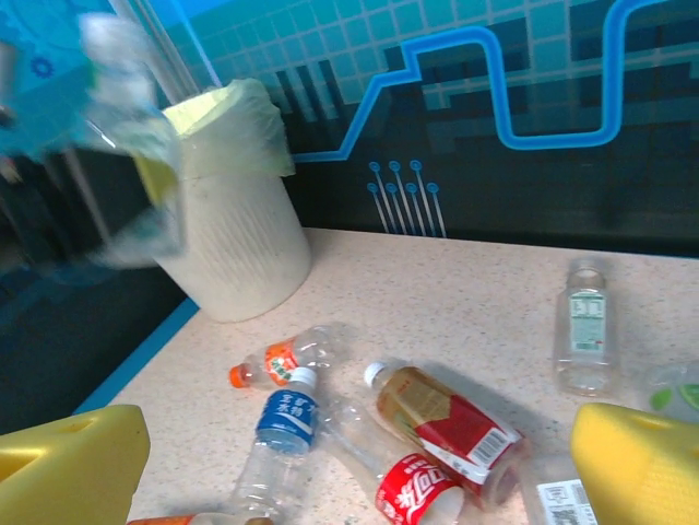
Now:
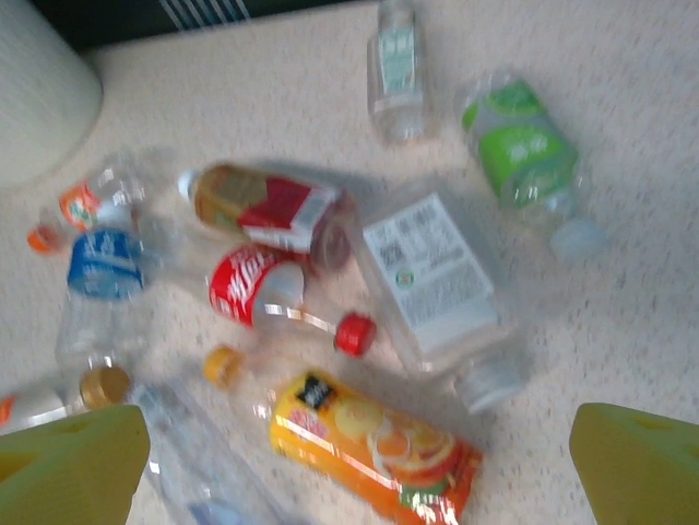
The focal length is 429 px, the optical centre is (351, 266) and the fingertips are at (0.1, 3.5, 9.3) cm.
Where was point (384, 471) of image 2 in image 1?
out of view
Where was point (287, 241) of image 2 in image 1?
[462, 466]
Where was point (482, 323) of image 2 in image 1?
out of view
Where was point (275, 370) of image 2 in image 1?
out of view
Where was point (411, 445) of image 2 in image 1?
out of view
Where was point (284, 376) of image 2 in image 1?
out of view
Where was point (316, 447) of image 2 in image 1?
out of view
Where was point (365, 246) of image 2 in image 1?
[537, 498]
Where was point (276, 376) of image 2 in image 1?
out of view
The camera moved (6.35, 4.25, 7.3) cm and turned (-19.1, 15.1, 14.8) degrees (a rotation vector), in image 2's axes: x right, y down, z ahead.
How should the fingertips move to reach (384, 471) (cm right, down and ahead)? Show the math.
Same point in image 1: out of view, so can't triangulate
Estimated depth ≈ 23.6 cm
Right of the camera = (x − centre x) × depth ÷ focal length = (384 − 351) × 23.6 ÷ 429 = 1.8 cm
Down from the camera = (y − centre y) × depth ÷ focal length = (471 − 266) × 23.6 ÷ 429 = 11.3 cm
From the fingertips = (right, down, depth) − fingertips = (1.8, 11.3, 23.6) − (0.1, 3.5, 9.3) = (1.7, 7.8, 14.3) cm
Between the fingers? no
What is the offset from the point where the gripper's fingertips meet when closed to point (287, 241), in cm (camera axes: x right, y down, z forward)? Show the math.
Same point in image 1: (462, 466)
Lens distortion: small
Corrected for the turn = (462, 466) rotated by (19.1, -15.1, -14.8) degrees = (367, 290)
Disparity in x = 367 − 287 = 80 px
Pixels from centre = 367 − 351 = 16 px
Depth = (focal length × move right − pixels from centre × move ahead) ÷ disparity = (429 × 6.35 − 16 × 7.3) ÷ 80 = (2724.15 − 116.8) ÷ 80 = 2607.35 ÷ 80 = 32.6 cm
Right of the camera = (x − centre x) × depth ÷ focal length = (287 − 351) × 32.6 ÷ 429 = -4.9 cm
Down from the camera = (y − centre y) × depth ÷ focal length = (241 − 266) × 32.6 ÷ 429 = -1.9 cm
From the fingertips = (right, down, depth) − fingertips = (-4.9, -1.9, 32.6) − (0.1, 3.5, 9.3) = (-5.0, -5.4, 23.3) cm
Between the fingers? no
